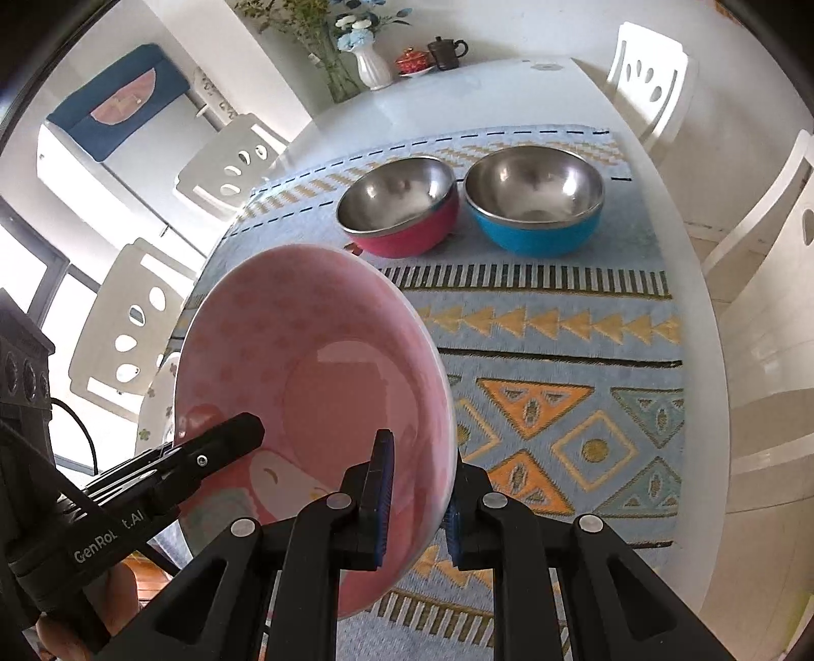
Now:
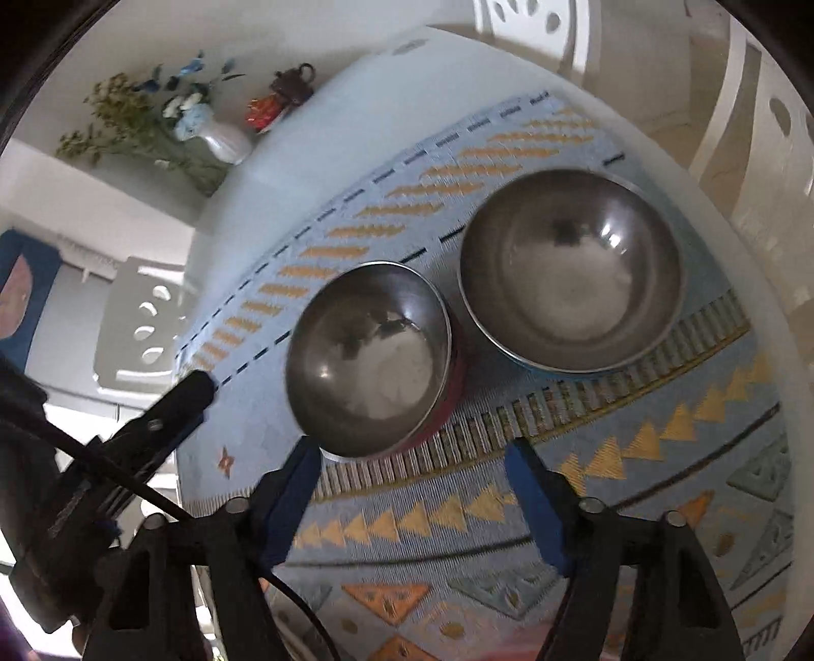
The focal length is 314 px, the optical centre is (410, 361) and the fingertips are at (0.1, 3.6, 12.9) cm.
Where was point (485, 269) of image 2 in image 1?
[485, 180]
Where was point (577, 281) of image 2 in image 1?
[538, 210]
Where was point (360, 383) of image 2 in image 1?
[386, 219]
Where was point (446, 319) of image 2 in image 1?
[451, 190]
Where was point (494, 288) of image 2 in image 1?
[488, 190]
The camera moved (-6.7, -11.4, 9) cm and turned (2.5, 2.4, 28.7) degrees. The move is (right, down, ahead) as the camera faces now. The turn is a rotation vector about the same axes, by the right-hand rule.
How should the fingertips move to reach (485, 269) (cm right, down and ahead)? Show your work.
Match in image 1: (485, 180)
Lens distortion: too large to triangulate
Depth by eye ~ 15.6 cm
Right of the camera ~ 3.9 cm
Down from the camera ~ -4.8 cm
Offset = (right, down, depth) - fingertips = (3.9, -4.8, 15.6) - (0.1, 3.6, 12.9) = (3.8, -8.4, 2.7) cm
Would closing now pinch that exact spot? no
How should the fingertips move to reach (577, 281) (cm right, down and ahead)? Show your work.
Match in image 1: (538, 210)
Lens distortion: too large to triangulate
Depth by eye ~ 16.1 cm
Right of the camera ~ 9.7 cm
Down from the camera ~ -4.6 cm
Offset = (right, down, depth) - fingertips = (9.7, -4.6, 16.1) - (0.1, 3.6, 12.9) = (9.6, -8.2, 3.2) cm
Would closing now pinch that exact spot? no
